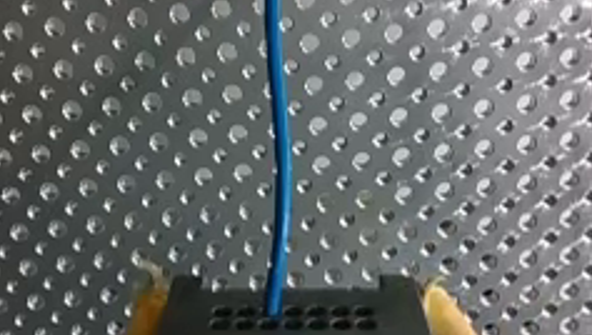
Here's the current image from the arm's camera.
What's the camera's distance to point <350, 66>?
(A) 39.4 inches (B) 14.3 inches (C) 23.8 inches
(B)
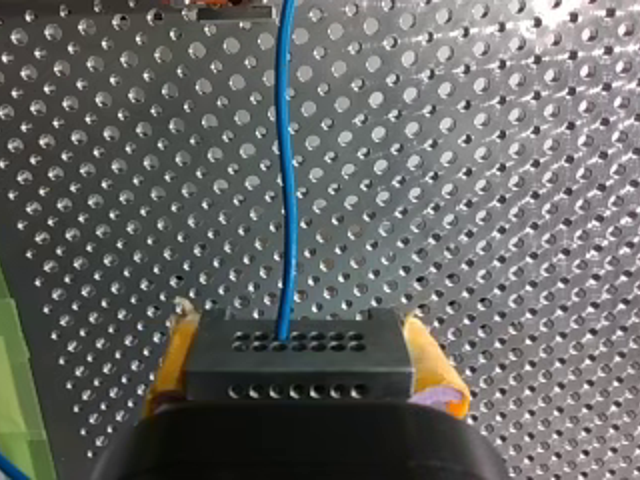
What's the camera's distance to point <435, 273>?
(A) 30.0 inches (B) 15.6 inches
(B)
